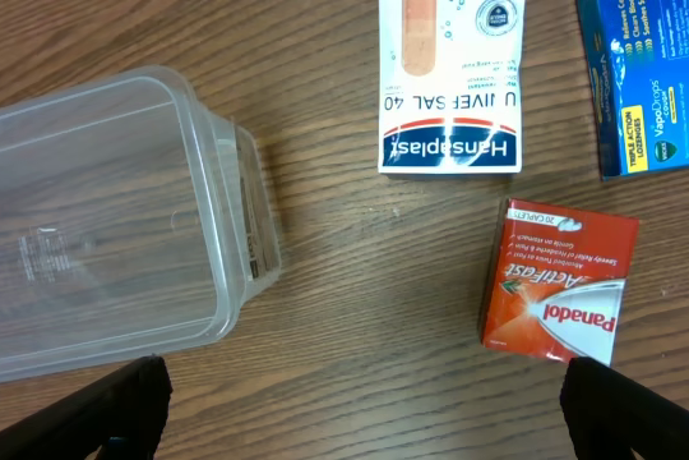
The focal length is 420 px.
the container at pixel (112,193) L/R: Left
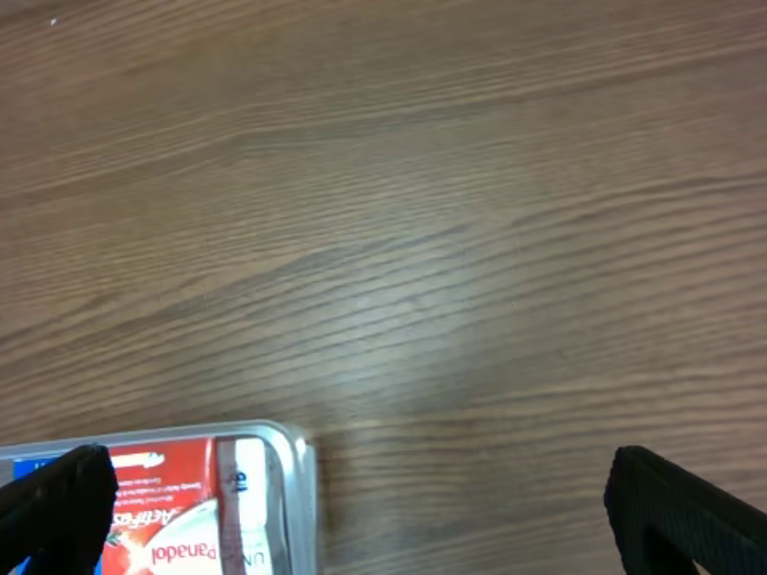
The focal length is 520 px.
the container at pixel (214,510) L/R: Left
